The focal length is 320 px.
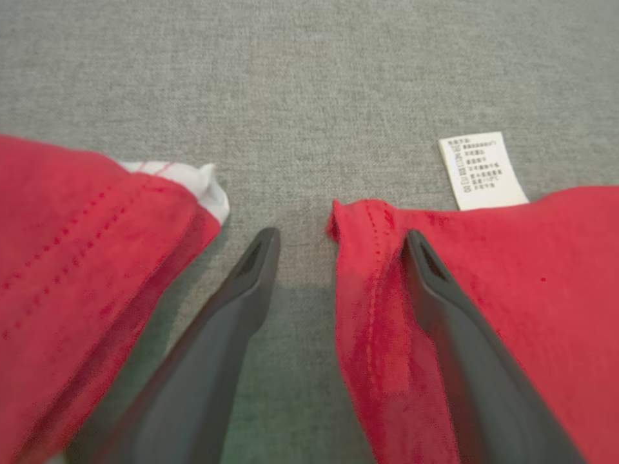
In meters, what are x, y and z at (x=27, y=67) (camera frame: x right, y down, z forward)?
(-0.107, -0.062, 0.119)

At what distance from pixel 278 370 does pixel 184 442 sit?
0.04 meters

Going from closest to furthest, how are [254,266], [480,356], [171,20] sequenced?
[480,356], [254,266], [171,20]

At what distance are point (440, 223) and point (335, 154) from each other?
0.04 metres

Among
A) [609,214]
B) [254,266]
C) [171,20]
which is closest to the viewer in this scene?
[254,266]

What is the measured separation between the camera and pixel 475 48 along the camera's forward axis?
13.6 cm

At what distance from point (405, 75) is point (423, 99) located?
13 mm

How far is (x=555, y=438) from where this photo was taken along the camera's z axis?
0.05 meters

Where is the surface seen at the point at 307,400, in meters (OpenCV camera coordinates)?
(0.000, 0.048, 0.092)

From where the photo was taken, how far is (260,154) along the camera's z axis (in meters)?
0.11

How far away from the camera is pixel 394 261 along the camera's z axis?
10.0 cm

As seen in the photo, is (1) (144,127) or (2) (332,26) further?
(2) (332,26)

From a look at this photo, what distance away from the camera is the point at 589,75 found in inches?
5.45

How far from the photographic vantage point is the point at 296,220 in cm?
10.6

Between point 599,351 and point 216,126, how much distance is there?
15.1 centimetres

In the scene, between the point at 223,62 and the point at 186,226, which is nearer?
the point at 186,226

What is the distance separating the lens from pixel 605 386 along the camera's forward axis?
9.2 centimetres

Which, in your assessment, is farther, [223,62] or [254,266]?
[223,62]

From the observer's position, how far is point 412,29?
13.7 centimetres

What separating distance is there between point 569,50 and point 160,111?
0.19m

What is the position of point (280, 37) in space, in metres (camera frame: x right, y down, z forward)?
(-0.012, -0.082, 0.129)

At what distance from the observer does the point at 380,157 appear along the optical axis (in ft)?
0.38
